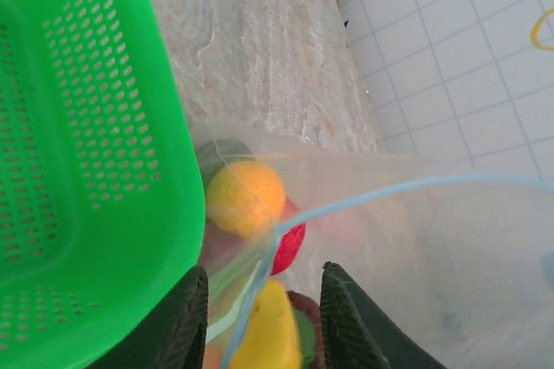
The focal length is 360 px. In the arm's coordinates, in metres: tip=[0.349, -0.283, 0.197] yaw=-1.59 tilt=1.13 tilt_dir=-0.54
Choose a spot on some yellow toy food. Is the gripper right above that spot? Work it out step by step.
Yellow toy food: pixel (268, 354)
Spot straight below the gripper: (85, 300)
Error right in the image: about 0.095 m
Error up in the image: about -0.026 m
Image right, in the arm's axes = (cos(yaw), sin(yaw)) = (cos(-1.59), sin(-1.59)) = (-0.019, -1.000)
Image up, in the arm's axes = (-sin(yaw), cos(yaw)) = (1.000, -0.019)
Move = error right * image right + error up * image up = 0.095 * (-0.019, -1.000) + (-0.026) * (1.000, -0.019) = (-0.028, -0.095) m
New position = tip + move = (0.349, -0.283) + (-0.028, -0.095) = (0.321, -0.378) m
Length of the move = sqrt((-0.028)^2 + (-0.095)^2) = 0.099 m
Lined up (within 0.02 m)? 0.099 >= 0.02, so no
